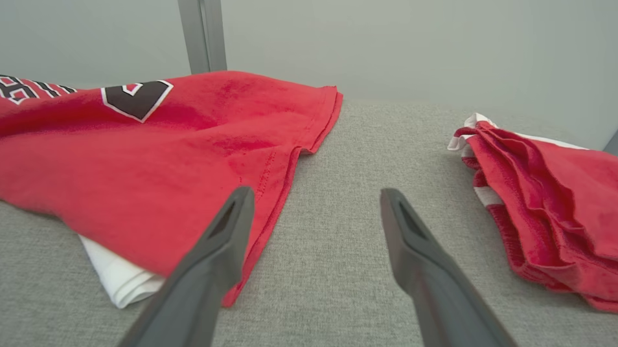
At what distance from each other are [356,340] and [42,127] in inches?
10.29

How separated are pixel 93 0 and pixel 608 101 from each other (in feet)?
3.597

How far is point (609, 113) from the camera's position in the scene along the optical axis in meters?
0.727

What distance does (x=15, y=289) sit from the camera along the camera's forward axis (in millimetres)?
161

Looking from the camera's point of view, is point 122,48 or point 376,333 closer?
point 376,333

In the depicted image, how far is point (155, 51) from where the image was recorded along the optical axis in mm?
630

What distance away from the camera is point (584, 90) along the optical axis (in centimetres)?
69.2

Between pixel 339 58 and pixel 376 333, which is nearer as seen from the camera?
pixel 376 333

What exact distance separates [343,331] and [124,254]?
0.389 feet

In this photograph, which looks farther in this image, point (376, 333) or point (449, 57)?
point (449, 57)

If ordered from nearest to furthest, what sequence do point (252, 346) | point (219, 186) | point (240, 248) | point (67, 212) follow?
point (240, 248), point (252, 346), point (67, 212), point (219, 186)

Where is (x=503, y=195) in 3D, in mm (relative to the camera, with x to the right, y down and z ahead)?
(119, 14, 196)

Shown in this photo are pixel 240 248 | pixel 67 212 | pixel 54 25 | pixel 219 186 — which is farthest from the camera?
pixel 54 25

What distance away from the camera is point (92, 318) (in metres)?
0.155

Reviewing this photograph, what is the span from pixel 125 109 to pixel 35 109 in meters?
0.060

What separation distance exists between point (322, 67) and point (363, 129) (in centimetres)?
38.3

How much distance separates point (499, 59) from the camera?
65.0 centimetres

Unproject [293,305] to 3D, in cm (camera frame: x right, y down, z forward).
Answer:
(-0.8, 6.9, 16.8)

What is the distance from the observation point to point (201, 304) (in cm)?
6.9

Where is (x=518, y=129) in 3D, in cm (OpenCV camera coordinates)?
(23.6, -5.0, 35.9)

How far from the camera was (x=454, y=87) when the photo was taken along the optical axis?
0.686 metres

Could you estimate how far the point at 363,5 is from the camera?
58.7cm

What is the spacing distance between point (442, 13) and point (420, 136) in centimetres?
41.0
